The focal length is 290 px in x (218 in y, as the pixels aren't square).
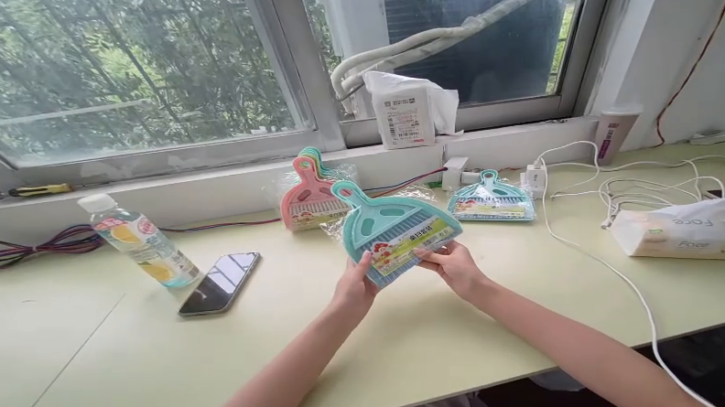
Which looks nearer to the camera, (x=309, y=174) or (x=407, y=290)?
(x=407, y=290)

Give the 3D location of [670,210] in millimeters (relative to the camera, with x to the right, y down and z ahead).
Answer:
(442, 10, 362)

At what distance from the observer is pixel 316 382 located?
0.298 meters

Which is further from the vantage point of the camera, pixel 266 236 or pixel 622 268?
pixel 266 236

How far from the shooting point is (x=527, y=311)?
0.305m

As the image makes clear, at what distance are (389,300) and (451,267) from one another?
0.330 ft

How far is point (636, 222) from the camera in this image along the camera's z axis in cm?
40.7

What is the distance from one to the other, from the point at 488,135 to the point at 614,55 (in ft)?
1.223

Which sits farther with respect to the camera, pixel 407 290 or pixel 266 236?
pixel 266 236

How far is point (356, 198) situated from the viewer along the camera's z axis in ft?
1.456

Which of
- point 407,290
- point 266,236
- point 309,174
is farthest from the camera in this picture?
point 266,236

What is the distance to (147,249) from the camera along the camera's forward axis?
19.24 inches

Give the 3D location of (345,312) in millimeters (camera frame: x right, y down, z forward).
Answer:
(-20, 167, 327)

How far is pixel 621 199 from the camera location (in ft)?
1.833

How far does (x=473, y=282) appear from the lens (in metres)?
0.335

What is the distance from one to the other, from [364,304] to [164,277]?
14.56 inches

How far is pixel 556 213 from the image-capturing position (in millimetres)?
547

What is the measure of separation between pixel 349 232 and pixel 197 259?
1.281ft

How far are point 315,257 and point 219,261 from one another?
182 mm

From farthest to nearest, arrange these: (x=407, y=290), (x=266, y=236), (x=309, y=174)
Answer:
1. (x=266, y=236)
2. (x=309, y=174)
3. (x=407, y=290)

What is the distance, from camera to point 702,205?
34.5cm

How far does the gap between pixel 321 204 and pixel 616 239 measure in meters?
0.555

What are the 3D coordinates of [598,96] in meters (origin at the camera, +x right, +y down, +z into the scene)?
(0.622, -0.375, 0.731)
